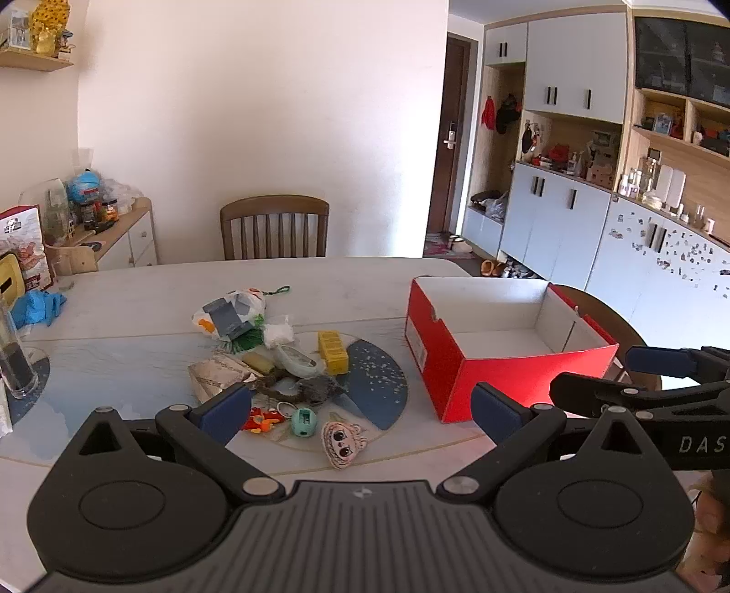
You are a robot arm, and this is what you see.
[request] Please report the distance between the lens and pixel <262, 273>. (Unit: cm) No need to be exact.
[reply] 76
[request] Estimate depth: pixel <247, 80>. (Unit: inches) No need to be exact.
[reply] 43
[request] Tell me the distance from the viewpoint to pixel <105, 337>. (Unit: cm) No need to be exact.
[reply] 49
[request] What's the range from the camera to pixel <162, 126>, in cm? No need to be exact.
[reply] 108
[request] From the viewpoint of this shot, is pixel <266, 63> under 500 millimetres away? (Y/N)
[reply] N
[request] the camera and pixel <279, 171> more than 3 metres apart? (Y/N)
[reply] N
